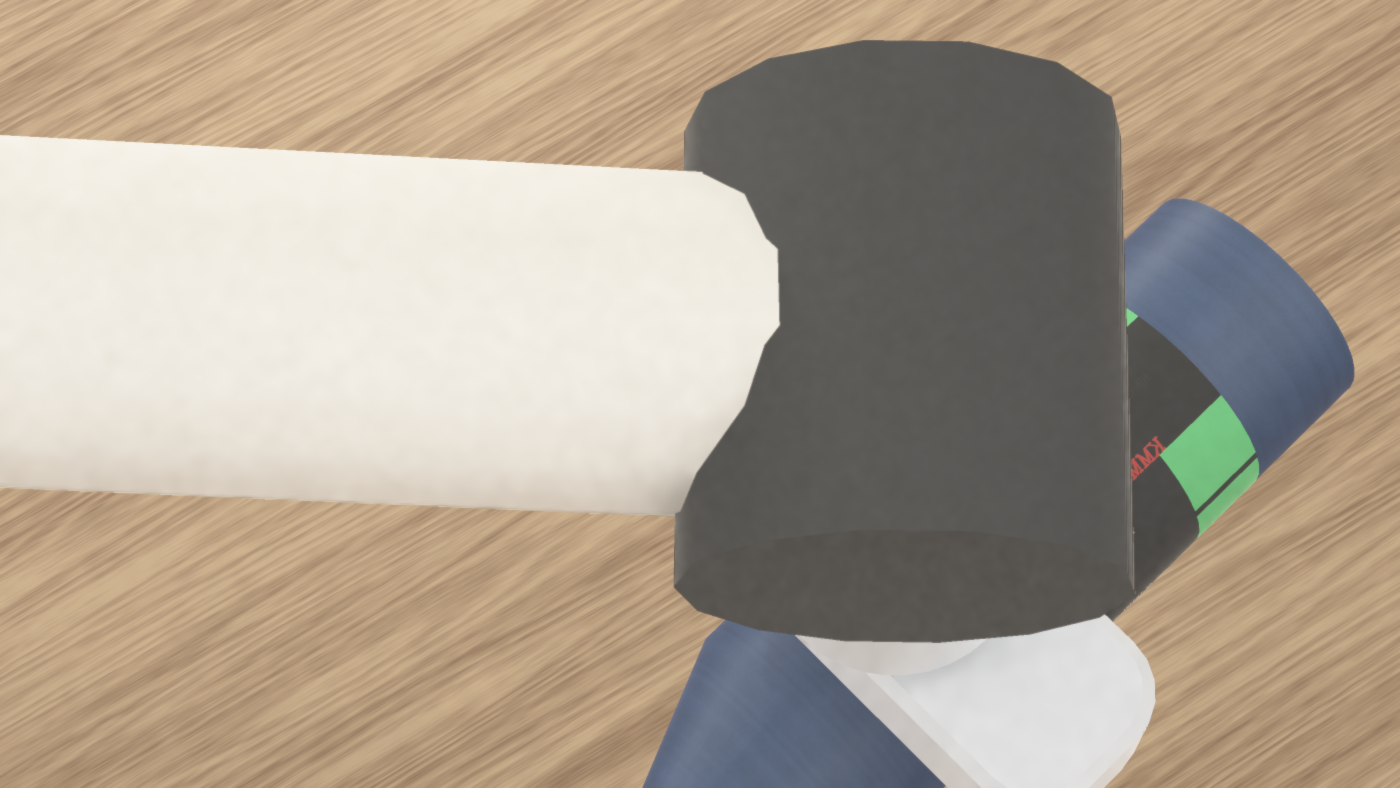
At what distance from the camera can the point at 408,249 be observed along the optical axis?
0.49m

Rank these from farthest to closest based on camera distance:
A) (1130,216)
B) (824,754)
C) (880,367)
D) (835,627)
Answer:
(1130,216), (824,754), (835,627), (880,367)

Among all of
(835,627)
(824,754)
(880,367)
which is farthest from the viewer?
(824,754)

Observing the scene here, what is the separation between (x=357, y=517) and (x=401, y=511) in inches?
0.72

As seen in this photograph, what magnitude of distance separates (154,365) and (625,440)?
0.09 m

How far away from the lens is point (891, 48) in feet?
1.64

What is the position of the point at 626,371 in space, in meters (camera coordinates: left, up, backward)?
(0.013, 0.004, -0.489)

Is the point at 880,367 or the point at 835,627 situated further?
the point at 835,627

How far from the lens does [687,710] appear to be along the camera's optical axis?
74.6cm

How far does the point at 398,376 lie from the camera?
0.49m

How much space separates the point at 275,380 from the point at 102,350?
31mm

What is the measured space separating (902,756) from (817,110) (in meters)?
0.28

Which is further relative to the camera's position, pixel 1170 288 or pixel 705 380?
pixel 1170 288

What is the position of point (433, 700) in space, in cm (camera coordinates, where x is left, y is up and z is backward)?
(10.8, -12.4, -110.0)

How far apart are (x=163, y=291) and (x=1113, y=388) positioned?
0.17 meters

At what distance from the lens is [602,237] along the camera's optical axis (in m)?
0.49

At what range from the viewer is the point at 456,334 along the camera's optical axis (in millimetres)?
486

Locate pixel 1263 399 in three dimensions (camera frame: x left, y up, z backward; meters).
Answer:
(-0.157, -0.002, -0.755)

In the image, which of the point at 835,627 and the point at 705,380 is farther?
the point at 835,627

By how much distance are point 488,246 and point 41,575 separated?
0.68m

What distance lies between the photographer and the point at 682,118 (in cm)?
118.1

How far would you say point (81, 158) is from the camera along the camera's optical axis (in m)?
0.50

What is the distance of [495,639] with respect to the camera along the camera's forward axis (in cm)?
110.8
